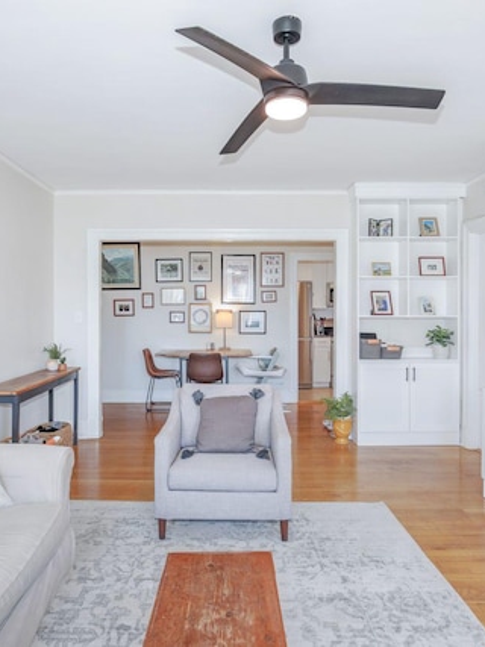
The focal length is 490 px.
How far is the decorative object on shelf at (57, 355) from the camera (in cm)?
473.0
